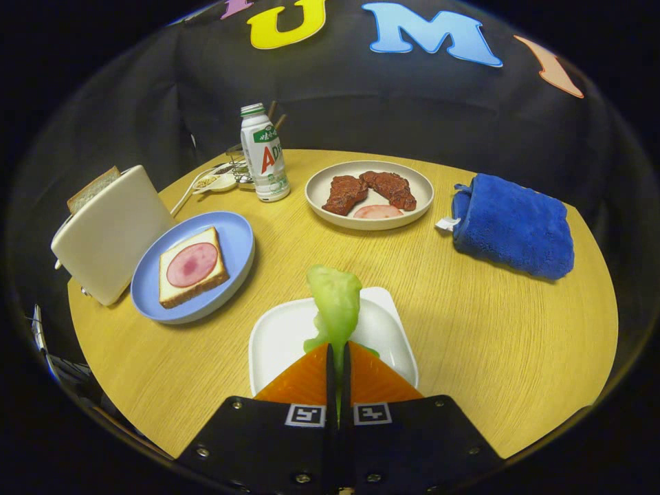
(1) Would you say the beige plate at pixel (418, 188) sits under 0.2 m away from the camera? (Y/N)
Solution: N
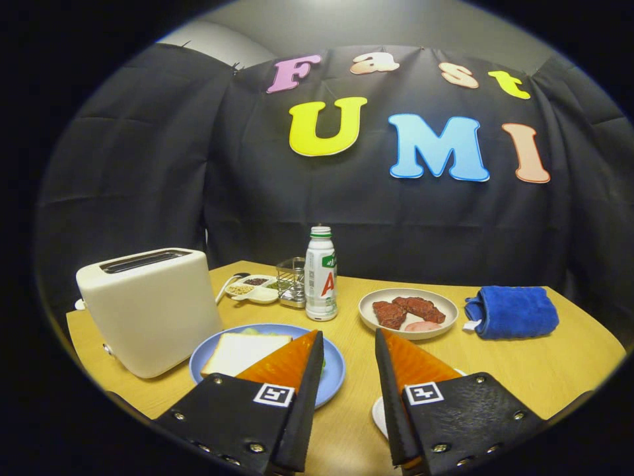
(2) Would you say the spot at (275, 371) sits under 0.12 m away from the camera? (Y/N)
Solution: Y
